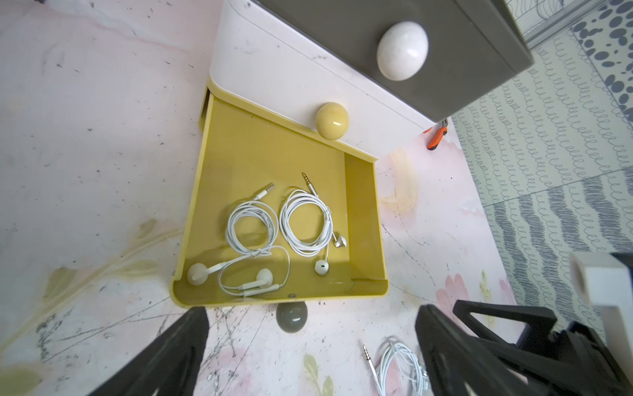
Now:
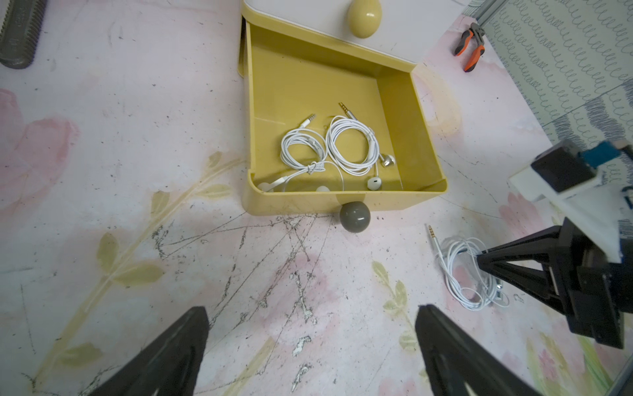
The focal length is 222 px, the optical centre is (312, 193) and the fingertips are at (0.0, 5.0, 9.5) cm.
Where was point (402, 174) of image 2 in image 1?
[352, 255]
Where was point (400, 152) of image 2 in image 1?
[354, 233]
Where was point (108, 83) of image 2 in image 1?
[26, 121]
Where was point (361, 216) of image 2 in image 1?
[297, 317]
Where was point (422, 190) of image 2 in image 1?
[363, 290]
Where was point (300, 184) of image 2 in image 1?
[240, 265]
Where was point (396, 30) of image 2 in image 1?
[364, 131]
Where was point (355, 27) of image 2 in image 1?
[321, 130]
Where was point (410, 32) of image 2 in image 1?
[376, 136]
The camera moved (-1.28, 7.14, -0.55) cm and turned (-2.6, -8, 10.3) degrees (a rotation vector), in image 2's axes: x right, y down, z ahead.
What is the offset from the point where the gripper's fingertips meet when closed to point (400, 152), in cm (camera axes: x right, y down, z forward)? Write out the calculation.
In image 1: (354, 233)
Lens distortion: small, but non-square pixels can throw off triangulation
Depth by eye: about 28.7 cm
Right of the camera: about 11.4 cm
Down from the camera: about -4.9 cm
From the fingertips = (right, down, depth) - fingertips = (11.4, -4.9, 28.7) - (0.0, 5.0, 9.5) = (11.4, -9.9, 19.2) cm
Between the fingers? no
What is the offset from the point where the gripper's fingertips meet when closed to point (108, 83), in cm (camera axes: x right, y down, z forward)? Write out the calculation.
In image 1: (26, 121)
Lens distortion: small
With the camera's turn undone = (26, 121) rotated by (2.6, 8, -10.3) degrees = (87, 164)
Shift in y = 164 - 83 = 81 px
Pixels from centre = 164 - 193 = -29 px
Depth = (focal length * move down - pixels from centre * move ahead) / shift = (222 * 7.14 - (-29) * (-0.55)) / 81 = (1585.08 - 15.95) / 81 = 1569.13 / 81 = 19.4 cm
Right of the camera: about -17.8 cm
Down from the camera: about -8.9 cm
From the fingertips = (right, down, depth) - fingertips = (-17.8, -8.9, 19.4) - (0.0, 5.0, 9.5) = (-17.8, -13.9, 9.9) cm
Between the fingers? no
